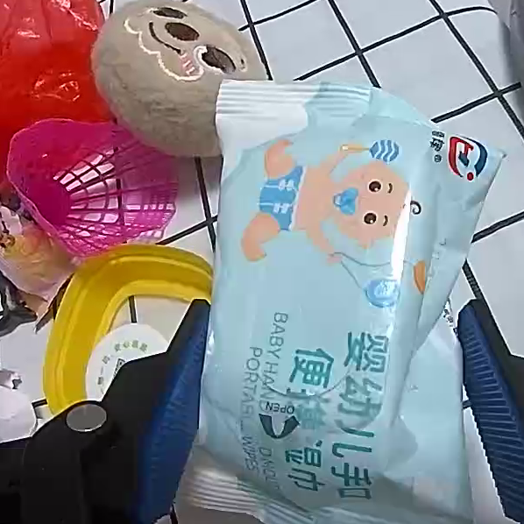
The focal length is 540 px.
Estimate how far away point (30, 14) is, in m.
0.189
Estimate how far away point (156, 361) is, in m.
0.091
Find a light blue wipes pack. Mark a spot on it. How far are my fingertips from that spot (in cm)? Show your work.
Where the fingertips would meet: pixel (341, 340), depth ≈ 12.9 cm
Light blue wipes pack: pixel (331, 429), depth ≈ 9.1 cm
Forward = object depth - fingertip depth = 9.1 - 12.9 = -3.8 cm
Right of the fingertips ≈ -0.2 cm
Down from the fingertips ≈ 0.6 cm
Straight-line distance = √(forward² + right² + down²) = √((-3.8)² + (-0.2)² + 0.6²) = 3.9 cm
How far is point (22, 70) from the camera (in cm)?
19.5
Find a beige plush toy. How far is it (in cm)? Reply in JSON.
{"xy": [160, 58], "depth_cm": 17.4}
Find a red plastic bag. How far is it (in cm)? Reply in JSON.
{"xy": [10, 50], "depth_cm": 19.0}
